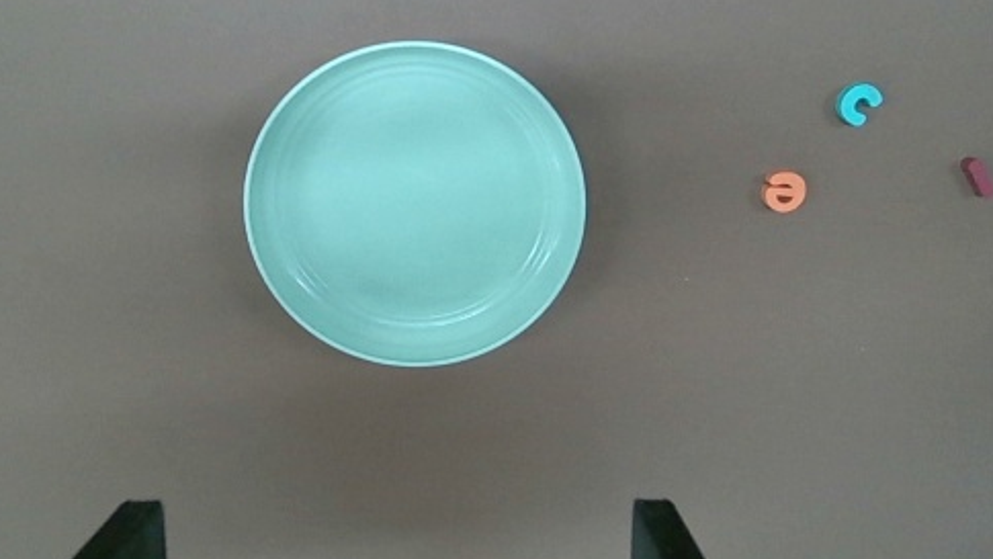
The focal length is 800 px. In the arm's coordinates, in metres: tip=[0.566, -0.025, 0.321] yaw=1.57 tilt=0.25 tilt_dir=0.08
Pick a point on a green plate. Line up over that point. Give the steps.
Green plate: pixel (414, 183)
Going straight down, the gripper lands at: (420, 142)
Offset right in the image: about -0.004 m
Offset up in the image: about -0.025 m
Image right, in the arm's axes = (cos(yaw), sin(yaw)) = (cos(1.57), sin(1.57)) = (0.001, 1.000)
Image up, in the arm's axes = (-sin(yaw), cos(yaw)) = (-1.000, 0.001)
Move = offset right * image right + offset up * image up = -0.004 * (0.001, 1.000) + (-0.025) * (-1.000, 0.001) = (0.025, -0.004) m
Goal = tip + move = (0.566, -0.025) + (0.025, -0.004) = (0.591, -0.029) m
Distance to move = sqrt(0.025^2 + (-0.004)^2) = 0.025 m
Already lined up (within 0.02 m)? 0.025 >= 0.02, so no
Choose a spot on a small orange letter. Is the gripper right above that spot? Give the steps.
Small orange letter: pixel (787, 189)
Going straight down, the gripper lands at: (420, 142)
Offset right in the image: about 0.224 m
Offset up in the image: about -0.036 m
Image right, in the arm's axes = (cos(yaw), sin(yaw)) = (cos(1.57), sin(1.57)) = (0.001, 1.000)
Image up, in the arm's axes = (-sin(yaw), cos(yaw)) = (-1.000, 0.001)
Move = offset right * image right + offset up * image up = 0.224 * (0.001, 1.000) + (-0.036) * (-1.000, 0.001) = (0.036, 0.224) m
Goal = tip + move = (0.566, -0.025) + (0.036, 0.224) = (0.602, 0.199) m
Distance to move = sqrt(0.036^2 + 0.224^2) = 0.227 m
Lined up (within 0.02 m)? 0.227 >= 0.02, so no
